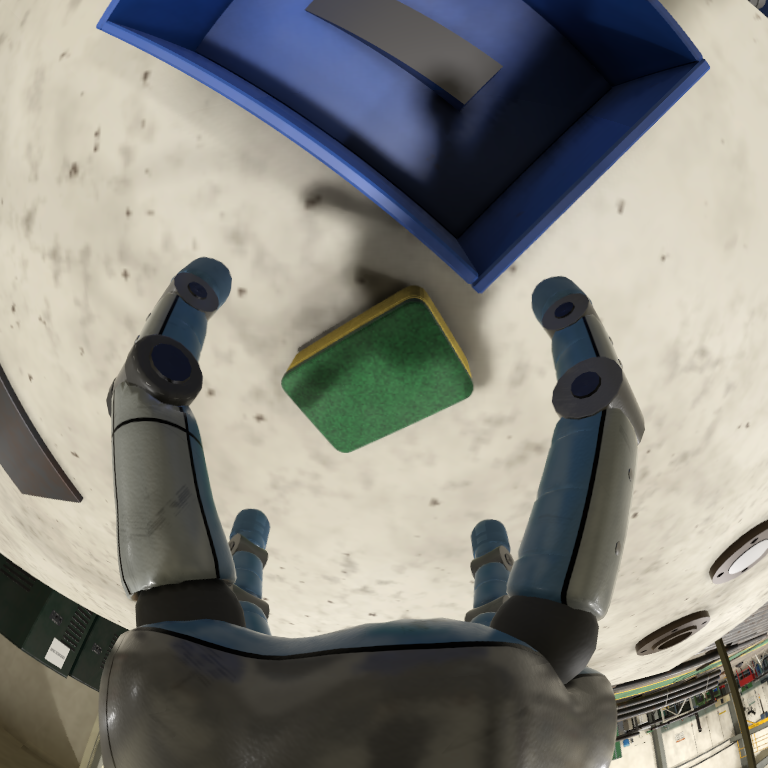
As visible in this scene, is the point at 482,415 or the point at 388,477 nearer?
the point at 482,415

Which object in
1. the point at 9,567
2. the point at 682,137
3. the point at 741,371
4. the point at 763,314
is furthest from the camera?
the point at 9,567

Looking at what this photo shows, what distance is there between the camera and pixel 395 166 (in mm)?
168

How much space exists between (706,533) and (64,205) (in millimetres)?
721

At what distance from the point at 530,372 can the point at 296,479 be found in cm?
19.8

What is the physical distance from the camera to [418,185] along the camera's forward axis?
173 mm

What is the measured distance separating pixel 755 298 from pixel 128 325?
47.0cm

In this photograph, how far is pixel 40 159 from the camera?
16.1 cm

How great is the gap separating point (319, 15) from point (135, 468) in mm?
211

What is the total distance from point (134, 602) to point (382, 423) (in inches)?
29.23

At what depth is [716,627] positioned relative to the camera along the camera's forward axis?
0.55 metres

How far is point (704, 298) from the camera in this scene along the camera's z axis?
0.613 feet

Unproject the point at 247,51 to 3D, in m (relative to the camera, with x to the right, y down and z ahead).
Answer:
(-0.072, -0.176, 0.135)

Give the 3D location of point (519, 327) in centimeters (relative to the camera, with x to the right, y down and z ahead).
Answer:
(8.1, -3.4, 21.4)

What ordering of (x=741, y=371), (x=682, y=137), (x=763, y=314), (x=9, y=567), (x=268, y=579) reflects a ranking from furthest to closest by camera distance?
(x=9, y=567) → (x=268, y=579) → (x=741, y=371) → (x=763, y=314) → (x=682, y=137)

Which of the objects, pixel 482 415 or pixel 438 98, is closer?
pixel 438 98

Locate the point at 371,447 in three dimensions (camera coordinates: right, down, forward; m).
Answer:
(-0.009, 0.046, 0.271)

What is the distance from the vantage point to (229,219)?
192mm

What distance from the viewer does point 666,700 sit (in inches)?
191.28

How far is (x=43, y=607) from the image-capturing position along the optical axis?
2.10 m

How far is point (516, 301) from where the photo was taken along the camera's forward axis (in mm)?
206

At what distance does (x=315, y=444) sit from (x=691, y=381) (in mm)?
293

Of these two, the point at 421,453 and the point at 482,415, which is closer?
the point at 482,415
